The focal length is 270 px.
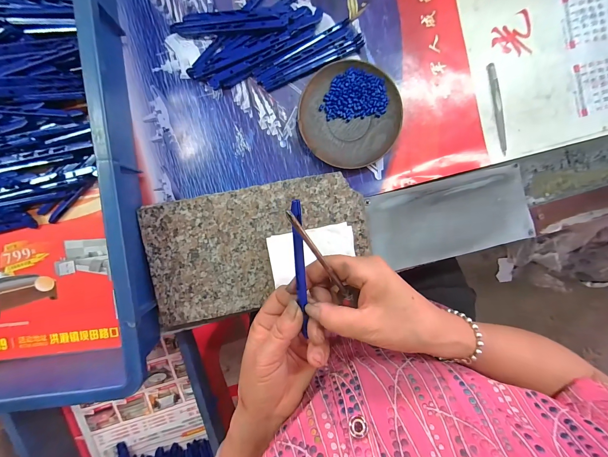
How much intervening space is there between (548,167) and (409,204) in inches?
7.25

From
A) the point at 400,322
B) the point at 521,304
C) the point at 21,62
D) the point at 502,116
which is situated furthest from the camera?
the point at 521,304

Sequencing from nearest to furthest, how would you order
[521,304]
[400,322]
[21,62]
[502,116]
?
[400,322] < [21,62] < [502,116] < [521,304]

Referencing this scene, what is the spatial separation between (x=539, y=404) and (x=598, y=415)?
0.175 ft

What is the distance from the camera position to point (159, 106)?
0.997 ft

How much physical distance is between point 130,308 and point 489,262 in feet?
3.876

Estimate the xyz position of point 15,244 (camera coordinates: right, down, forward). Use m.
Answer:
(-0.325, 0.018, 0.300)

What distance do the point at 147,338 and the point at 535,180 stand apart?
484 mm

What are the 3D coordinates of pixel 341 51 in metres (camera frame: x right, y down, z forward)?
(0.044, -0.202, 0.305)

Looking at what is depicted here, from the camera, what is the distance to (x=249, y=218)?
29.2 cm

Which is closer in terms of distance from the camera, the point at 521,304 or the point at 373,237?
the point at 373,237

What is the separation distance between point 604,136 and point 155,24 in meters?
0.551

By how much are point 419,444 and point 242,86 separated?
0.377 meters

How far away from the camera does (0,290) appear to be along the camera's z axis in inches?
11.93

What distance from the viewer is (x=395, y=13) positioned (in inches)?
12.18

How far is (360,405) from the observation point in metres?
0.224

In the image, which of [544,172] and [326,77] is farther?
[544,172]

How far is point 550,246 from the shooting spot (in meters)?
0.920

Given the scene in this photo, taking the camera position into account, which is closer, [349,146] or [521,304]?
[349,146]

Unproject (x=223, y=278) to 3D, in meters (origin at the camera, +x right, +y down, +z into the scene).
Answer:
(-0.090, 0.055, 0.295)

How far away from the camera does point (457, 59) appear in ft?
1.037

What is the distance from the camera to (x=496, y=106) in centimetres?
32.1

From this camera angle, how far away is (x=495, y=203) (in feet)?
1.050
